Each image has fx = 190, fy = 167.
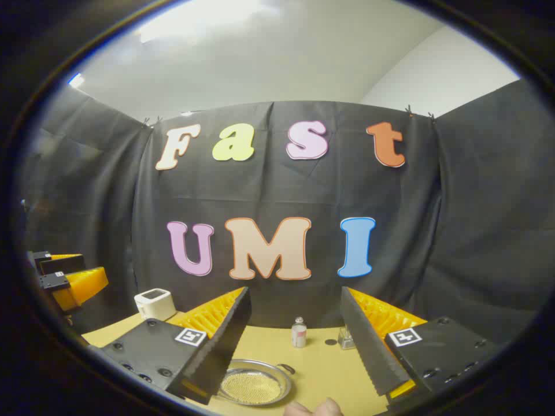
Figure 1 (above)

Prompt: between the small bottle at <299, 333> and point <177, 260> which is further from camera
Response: Point <177, 260>.

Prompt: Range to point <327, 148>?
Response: Roughly 85 centimeters.

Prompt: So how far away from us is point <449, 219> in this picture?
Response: Point <449, 219> sits about 58 centimeters away.

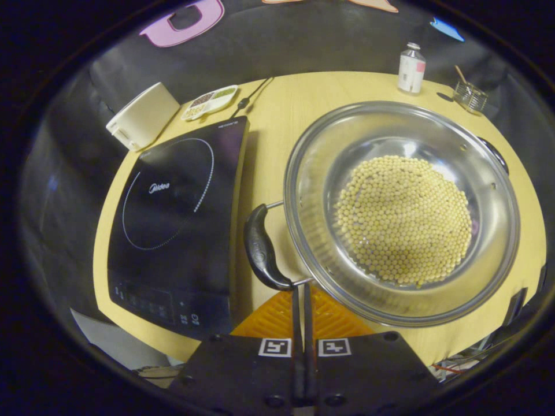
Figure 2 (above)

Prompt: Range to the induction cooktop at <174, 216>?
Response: Close to 20 centimeters.

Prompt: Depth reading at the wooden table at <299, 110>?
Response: Close to 33 centimeters.

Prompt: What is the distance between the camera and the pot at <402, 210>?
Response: I'd estimate 19 centimeters.

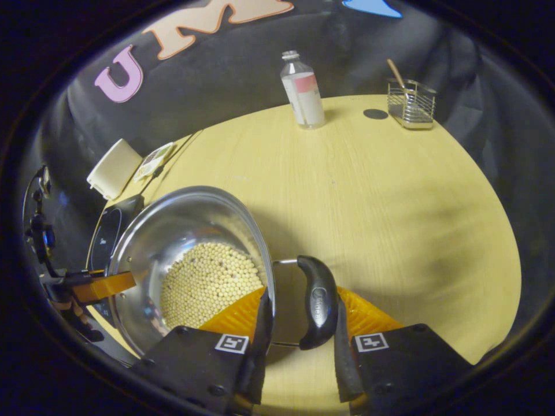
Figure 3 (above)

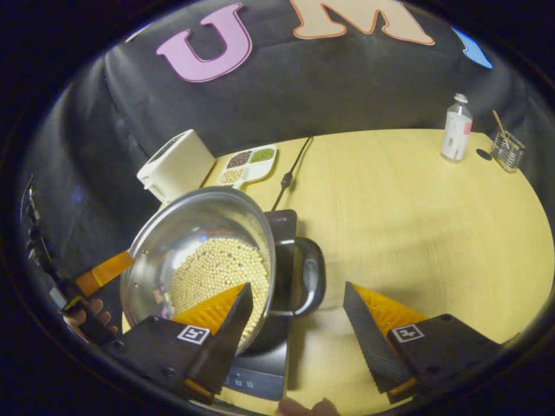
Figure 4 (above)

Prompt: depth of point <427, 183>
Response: Estimated at 27 centimeters.

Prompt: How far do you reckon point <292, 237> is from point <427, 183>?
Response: About 29 centimeters apart.

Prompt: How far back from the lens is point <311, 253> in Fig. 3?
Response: I'd estimate 20 centimeters.

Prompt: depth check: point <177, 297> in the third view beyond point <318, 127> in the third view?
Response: no

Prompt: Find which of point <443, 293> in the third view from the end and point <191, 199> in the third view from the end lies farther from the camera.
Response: Point <191, 199> in the third view from the end.

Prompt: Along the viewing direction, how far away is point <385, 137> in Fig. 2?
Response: 21 centimeters or so.

